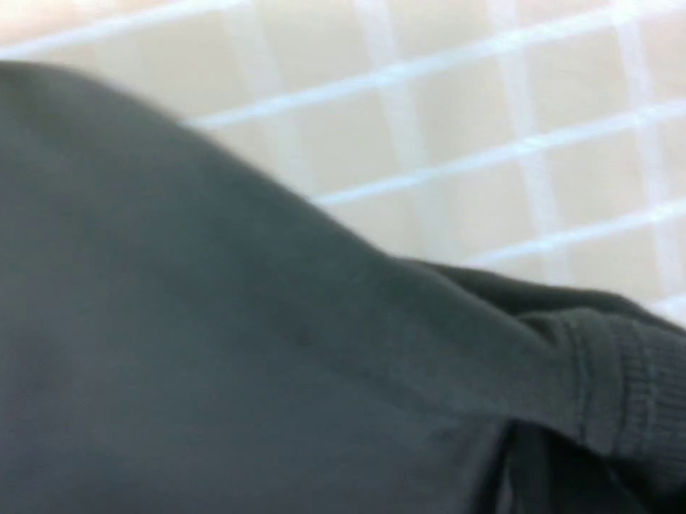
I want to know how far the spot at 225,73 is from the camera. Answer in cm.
24.2
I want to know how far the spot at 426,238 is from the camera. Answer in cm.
25.9
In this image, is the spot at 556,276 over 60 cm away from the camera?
Nope
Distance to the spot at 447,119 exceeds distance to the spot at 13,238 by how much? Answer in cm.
4.9
